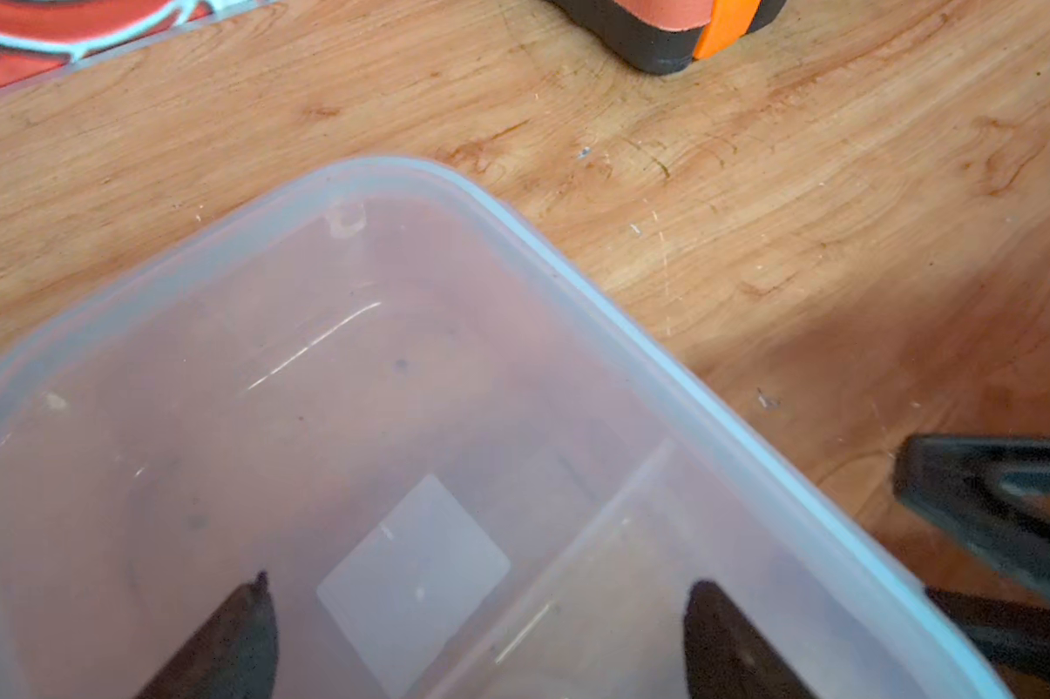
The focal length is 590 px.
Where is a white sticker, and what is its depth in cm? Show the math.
Location: (423, 569)
Endpoints: (363, 539), (457, 631)
Apparent size = sqrt((457 - 363)**2 + (631 - 539)**2) = 132 px
Actual size ~ 3.5 cm
Depth = focal length * actual size / apparent size = 590 * 3.5 / 132 = 15.6 cm
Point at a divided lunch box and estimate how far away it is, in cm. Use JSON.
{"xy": [354, 402], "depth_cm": 19.4}
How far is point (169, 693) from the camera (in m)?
0.071
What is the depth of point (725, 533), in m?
0.173
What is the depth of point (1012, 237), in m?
0.233
